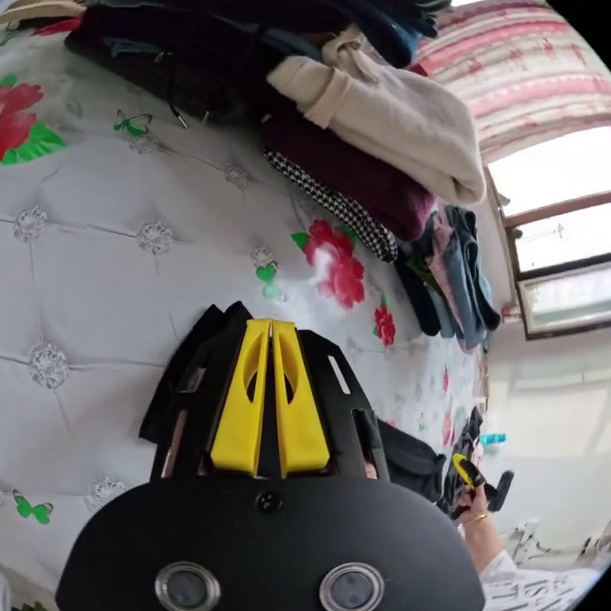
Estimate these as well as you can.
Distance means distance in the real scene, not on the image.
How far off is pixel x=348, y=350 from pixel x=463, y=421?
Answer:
The distance is about 121.1cm.
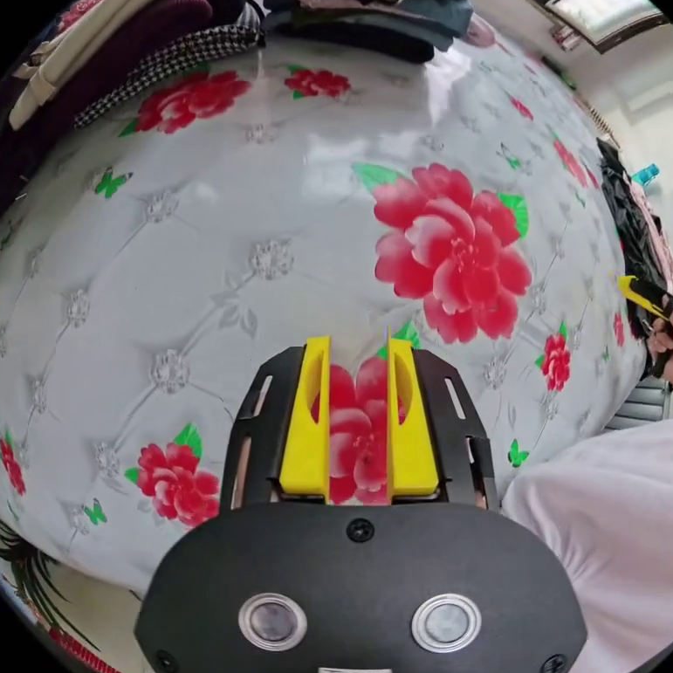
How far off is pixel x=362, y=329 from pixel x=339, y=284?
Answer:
The distance is about 4.5cm.
